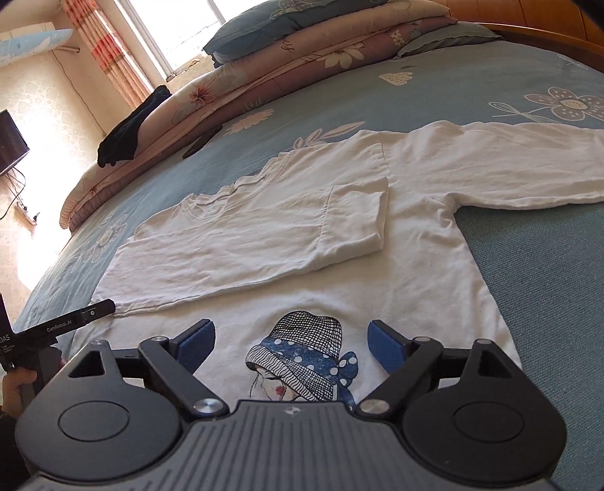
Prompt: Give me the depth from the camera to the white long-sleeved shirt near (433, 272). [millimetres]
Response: 157

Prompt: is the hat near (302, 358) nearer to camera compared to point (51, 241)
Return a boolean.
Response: True

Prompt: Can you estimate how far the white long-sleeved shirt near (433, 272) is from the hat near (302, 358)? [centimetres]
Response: 9.6

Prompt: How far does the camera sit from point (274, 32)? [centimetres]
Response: 65.6

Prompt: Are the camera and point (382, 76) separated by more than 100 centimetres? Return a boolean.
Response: False

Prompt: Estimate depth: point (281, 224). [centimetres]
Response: 27.0

